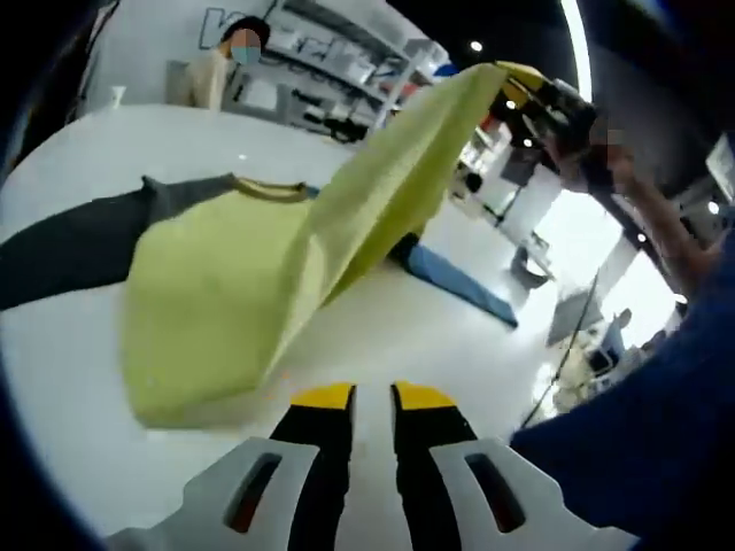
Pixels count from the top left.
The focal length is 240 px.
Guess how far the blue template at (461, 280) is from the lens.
It's about 16.6 in away.
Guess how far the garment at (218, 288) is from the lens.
It's about 5.9 in away.
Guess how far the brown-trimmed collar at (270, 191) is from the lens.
It's about 12.3 in away.
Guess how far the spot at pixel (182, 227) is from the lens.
It's about 6.7 in away.
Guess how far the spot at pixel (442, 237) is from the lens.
It's about 23.4 in away.
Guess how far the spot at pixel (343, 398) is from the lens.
It's about 3.6 in away.
